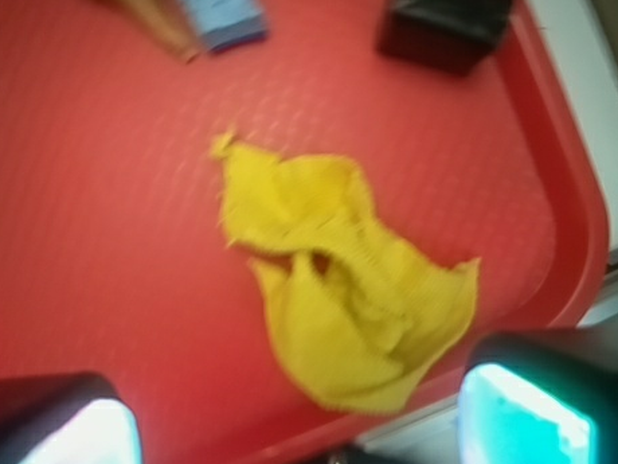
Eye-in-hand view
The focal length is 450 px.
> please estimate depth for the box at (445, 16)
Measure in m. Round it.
0.17 m
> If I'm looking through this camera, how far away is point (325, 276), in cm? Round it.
19 cm
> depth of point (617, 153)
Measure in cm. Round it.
22 cm
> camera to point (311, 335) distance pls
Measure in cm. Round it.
18 cm
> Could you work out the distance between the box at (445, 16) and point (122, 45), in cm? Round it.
14 cm
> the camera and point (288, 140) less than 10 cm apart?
No
